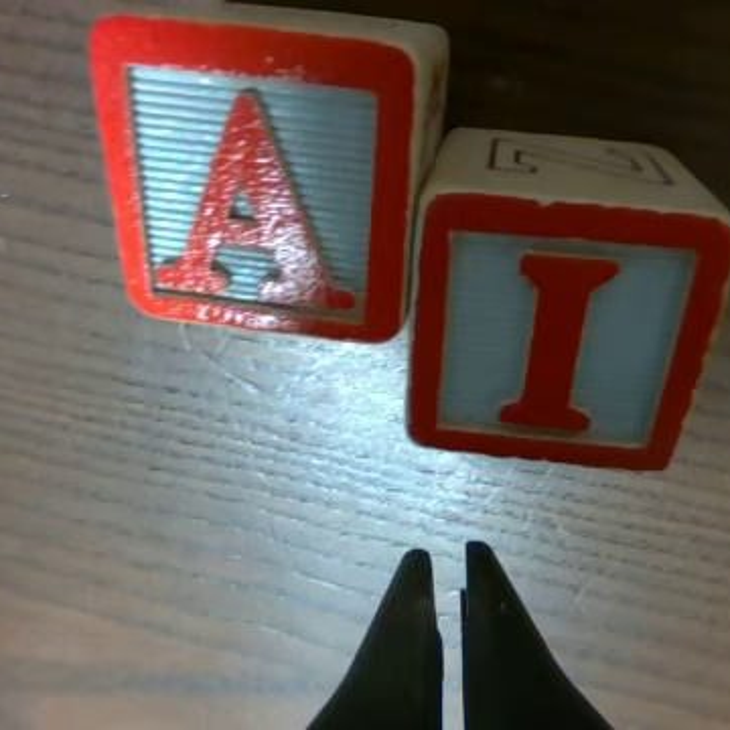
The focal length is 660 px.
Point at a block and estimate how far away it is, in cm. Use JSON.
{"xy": [270, 108], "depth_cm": 5.8}
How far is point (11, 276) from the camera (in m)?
0.10
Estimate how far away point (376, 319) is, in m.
0.07
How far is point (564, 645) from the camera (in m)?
0.13
